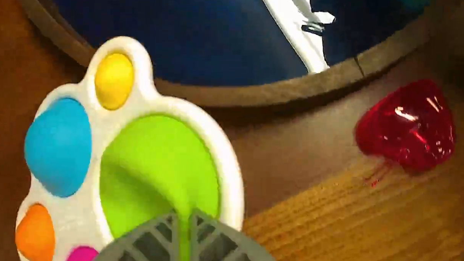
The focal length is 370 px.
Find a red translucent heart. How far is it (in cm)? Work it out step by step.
Location: (408, 127)
Edges: (365, 153), (449, 111)
Span in pixels = √((449 - 365)² + (153 - 111)²) = 94 px
Physical span ≈ 6.6 cm
Depth = focal length × physical span / span in pixels = 370 × 6.6 / 94 = 26.0 cm
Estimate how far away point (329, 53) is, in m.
0.275
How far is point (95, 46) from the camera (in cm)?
31.3
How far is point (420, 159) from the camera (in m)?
0.246
